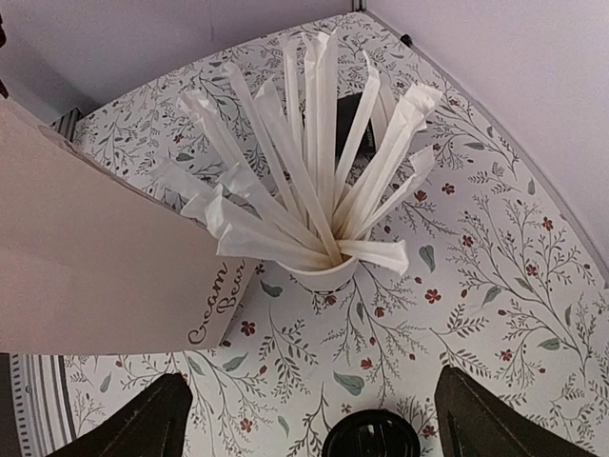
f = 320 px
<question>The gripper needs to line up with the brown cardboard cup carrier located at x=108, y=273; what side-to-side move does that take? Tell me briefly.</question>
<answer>117mm left.</answer>
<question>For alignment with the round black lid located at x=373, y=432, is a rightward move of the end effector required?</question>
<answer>yes</answer>
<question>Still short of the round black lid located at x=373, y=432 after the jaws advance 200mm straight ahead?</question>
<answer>no</answer>
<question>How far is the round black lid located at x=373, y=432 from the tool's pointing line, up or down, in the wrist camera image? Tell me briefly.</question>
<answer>The round black lid located at x=373, y=432 is 198mm down.</answer>
